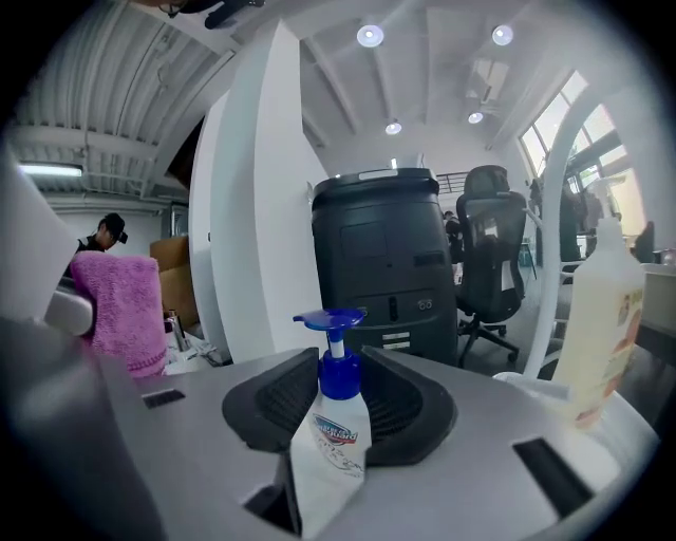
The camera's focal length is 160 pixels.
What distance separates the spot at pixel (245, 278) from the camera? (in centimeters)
About 33.0 cm.
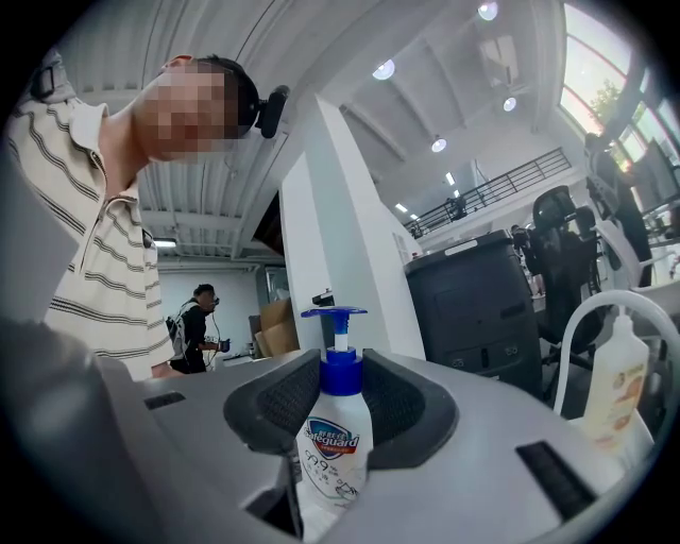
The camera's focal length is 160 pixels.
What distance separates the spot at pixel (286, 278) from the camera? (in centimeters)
About 225.6 cm.
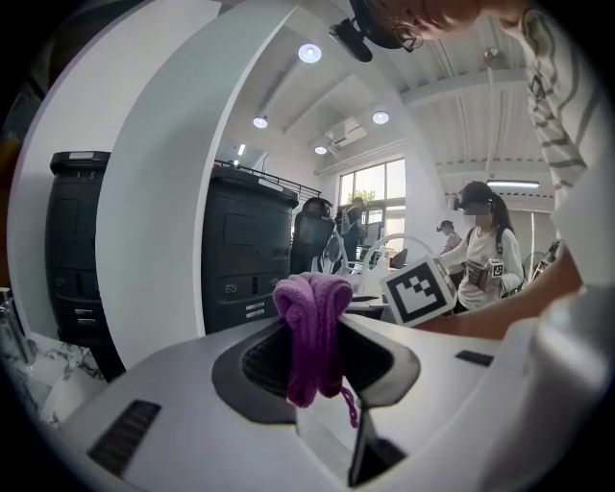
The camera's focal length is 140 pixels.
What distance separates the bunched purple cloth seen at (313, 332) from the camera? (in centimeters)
About 8.6 cm.
